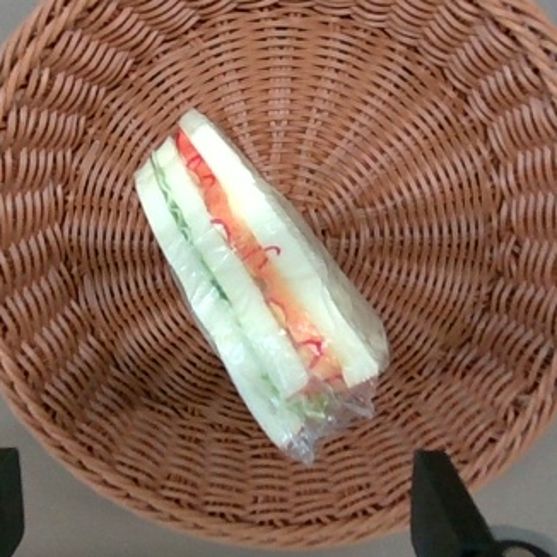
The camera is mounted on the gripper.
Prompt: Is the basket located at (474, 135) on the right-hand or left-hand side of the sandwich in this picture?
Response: right

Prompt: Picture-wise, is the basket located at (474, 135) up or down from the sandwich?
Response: up

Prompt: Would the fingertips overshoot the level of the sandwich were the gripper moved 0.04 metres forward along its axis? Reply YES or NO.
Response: NO

